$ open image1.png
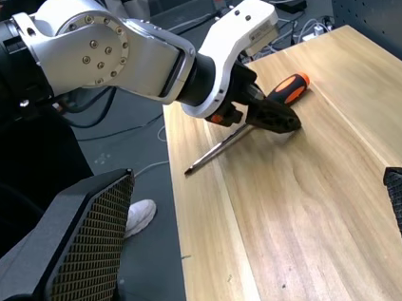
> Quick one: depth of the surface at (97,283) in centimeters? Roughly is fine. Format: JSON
{"estimate_cm": 8}
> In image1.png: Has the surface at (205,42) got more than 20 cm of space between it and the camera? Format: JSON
{"estimate": true}
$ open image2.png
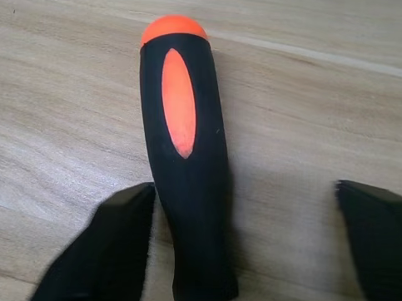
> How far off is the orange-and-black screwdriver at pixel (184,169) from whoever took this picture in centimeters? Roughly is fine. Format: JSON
{"estimate_cm": 9}
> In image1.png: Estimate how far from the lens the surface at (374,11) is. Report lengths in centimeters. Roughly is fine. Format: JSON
{"estimate_cm": 45}
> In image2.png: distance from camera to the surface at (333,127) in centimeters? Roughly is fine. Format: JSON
{"estimate_cm": 11}
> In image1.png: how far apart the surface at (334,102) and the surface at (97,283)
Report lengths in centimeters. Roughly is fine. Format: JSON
{"estimate_cm": 38}
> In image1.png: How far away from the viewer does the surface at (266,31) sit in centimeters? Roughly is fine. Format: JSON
{"estimate_cm": 33}
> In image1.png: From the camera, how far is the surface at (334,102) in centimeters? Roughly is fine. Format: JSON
{"estimate_cm": 40}
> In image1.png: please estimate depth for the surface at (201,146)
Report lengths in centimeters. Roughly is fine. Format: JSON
{"estimate_cm": 43}
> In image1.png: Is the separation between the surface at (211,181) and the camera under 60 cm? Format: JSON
{"estimate": true}
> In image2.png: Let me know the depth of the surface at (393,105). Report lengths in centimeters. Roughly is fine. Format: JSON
{"estimate_cm": 11}
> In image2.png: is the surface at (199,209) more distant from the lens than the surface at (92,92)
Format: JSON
{"estimate": false}
